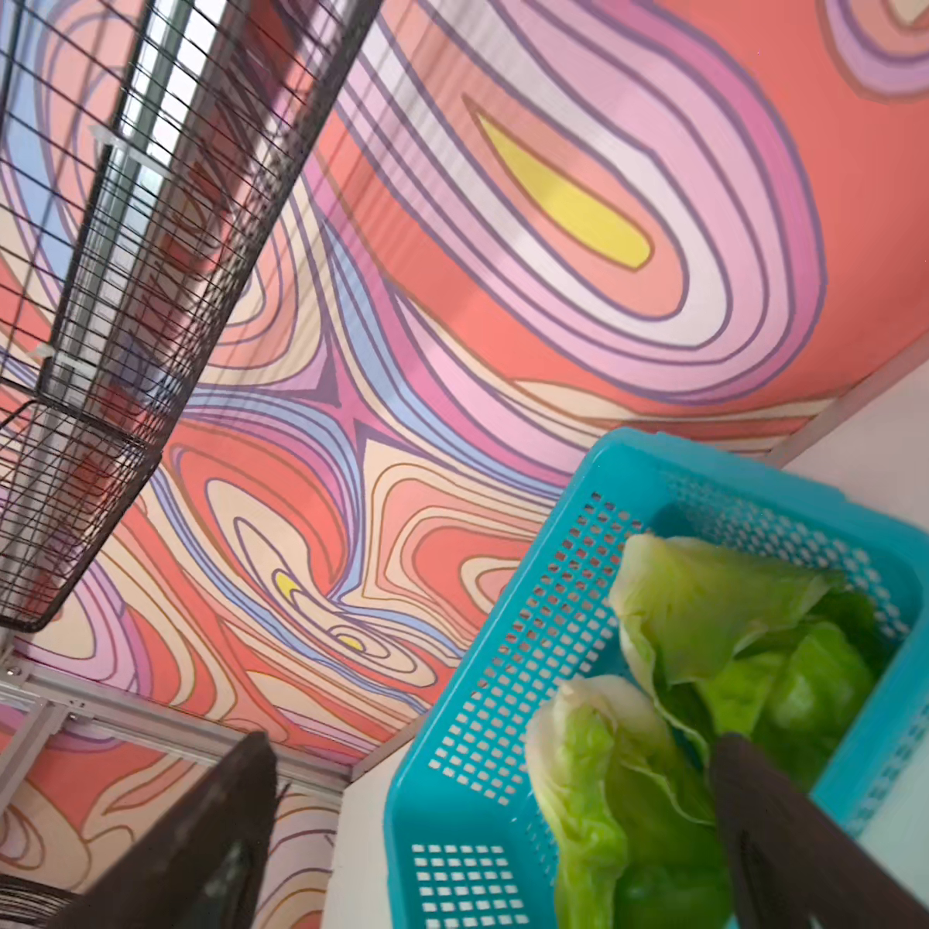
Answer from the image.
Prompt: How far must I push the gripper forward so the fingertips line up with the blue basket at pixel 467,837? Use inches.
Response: 7.2 inches

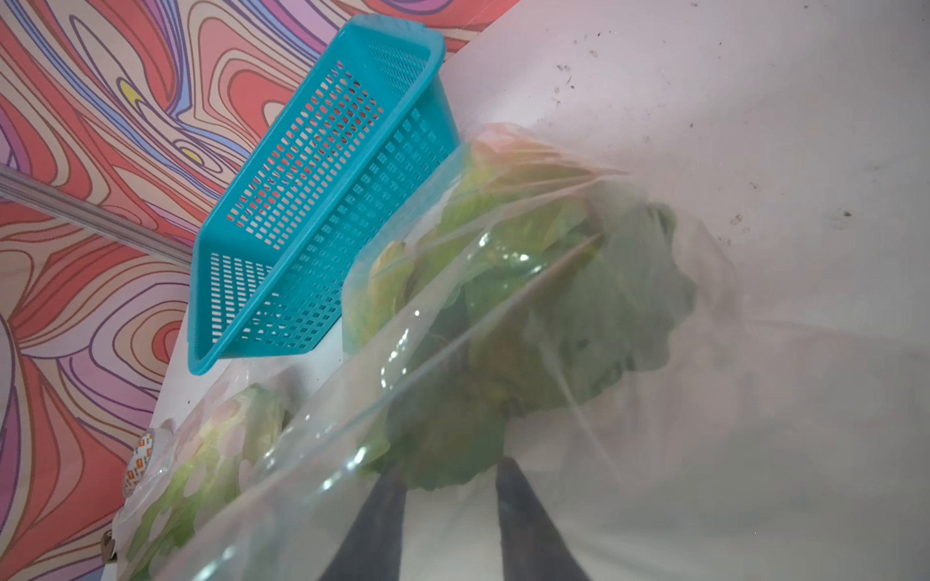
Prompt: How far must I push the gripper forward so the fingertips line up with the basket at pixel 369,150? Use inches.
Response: 8.2 inches

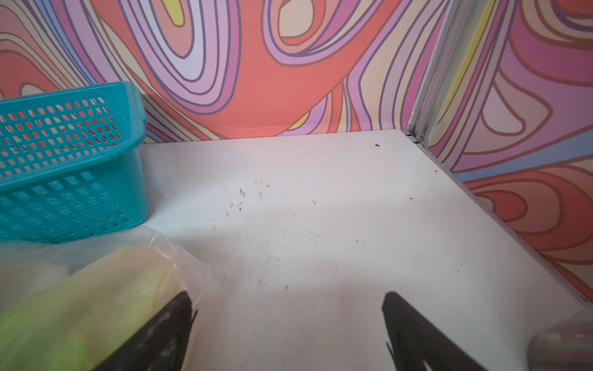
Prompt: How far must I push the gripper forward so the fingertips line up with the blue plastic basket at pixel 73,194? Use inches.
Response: 4.0 inches

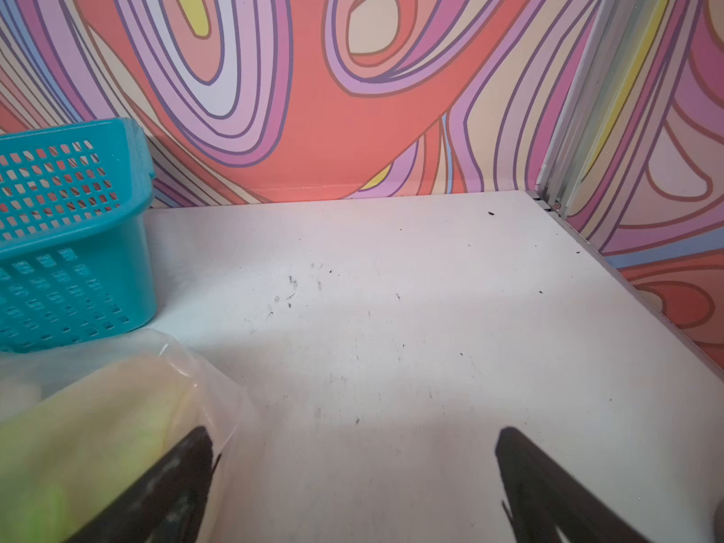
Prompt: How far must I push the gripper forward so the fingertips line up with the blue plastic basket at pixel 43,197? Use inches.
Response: 10.9 inches

